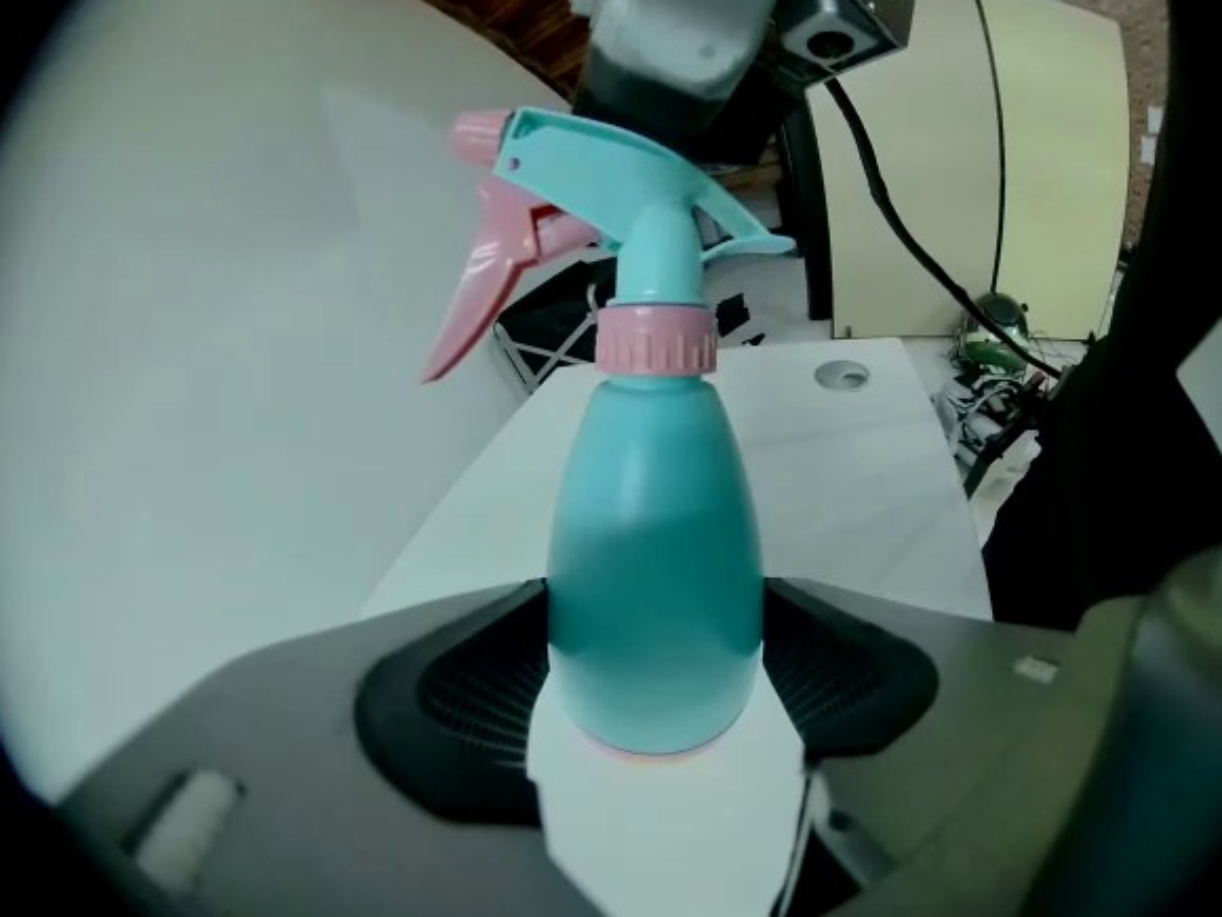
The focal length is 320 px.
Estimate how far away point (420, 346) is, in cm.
91.4
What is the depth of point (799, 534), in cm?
23.0
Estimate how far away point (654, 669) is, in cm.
7.0
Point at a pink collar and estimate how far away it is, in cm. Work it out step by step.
Location: (658, 342)
Endpoints: (597, 340), (715, 340)
Size in pixels = 715 - 597 = 118 px
Actual size ≈ 2.6 cm
Distance from the camera = focal length * actual size / size in pixels = 320 * 2.6 / 118 = 7.1 cm
